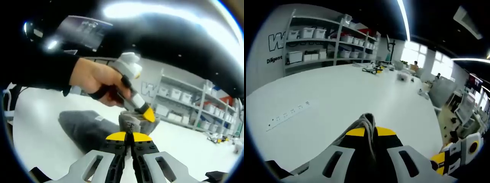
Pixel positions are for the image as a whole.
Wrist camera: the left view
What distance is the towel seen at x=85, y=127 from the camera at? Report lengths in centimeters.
Around 20.0 cm.
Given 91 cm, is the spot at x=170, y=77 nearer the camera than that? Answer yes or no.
No.
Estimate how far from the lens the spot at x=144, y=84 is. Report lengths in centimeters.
Around 276.4 cm.
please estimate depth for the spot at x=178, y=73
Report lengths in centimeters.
Around 248.2 cm.
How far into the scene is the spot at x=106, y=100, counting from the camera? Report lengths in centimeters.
Around 20.5 cm.
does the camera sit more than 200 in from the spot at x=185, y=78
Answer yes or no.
No.
